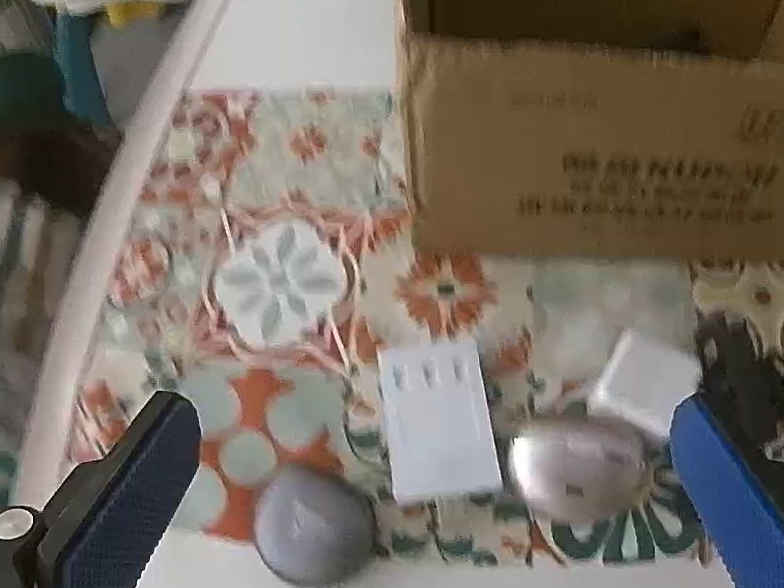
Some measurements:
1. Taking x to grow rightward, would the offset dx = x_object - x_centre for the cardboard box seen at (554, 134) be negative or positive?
Positive.
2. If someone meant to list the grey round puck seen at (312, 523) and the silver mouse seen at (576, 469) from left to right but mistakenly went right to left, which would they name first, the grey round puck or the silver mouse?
The silver mouse.
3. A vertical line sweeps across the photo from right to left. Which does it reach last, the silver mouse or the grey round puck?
The grey round puck.
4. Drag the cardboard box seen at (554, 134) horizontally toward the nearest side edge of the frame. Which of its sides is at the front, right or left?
Right.
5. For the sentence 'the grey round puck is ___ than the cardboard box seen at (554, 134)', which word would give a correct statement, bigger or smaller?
Smaller.
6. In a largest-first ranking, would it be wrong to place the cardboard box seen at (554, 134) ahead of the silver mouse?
No.
